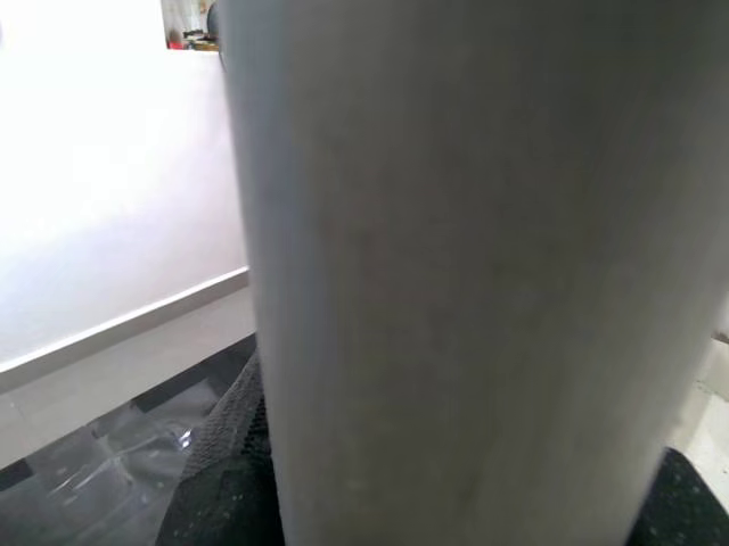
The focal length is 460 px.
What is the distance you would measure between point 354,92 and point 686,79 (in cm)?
2.7

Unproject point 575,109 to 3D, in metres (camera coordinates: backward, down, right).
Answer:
(-0.038, -0.013, 0.017)

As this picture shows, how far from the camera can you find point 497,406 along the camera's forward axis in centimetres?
4.5

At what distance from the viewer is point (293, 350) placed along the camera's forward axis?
50mm

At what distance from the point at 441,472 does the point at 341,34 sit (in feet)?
0.143

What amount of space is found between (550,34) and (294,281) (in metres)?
0.032

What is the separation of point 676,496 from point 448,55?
2.19 inches

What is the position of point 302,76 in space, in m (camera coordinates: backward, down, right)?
(-0.043, -0.018, -0.006)

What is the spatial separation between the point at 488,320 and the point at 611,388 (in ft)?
0.051

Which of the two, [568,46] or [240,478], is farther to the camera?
[240,478]

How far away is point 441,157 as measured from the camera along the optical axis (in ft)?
0.130

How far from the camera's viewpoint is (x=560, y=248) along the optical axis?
0.041 metres

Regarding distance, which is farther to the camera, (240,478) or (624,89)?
(240,478)

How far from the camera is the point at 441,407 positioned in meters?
0.046

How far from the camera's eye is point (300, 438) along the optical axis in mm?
53

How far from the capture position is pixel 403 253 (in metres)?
0.042

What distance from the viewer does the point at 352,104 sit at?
0.134 ft

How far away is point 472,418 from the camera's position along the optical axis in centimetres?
4.6

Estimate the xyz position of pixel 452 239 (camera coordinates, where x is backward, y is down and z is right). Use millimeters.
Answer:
(-41, -3, 8)

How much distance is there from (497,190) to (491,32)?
0.013 meters
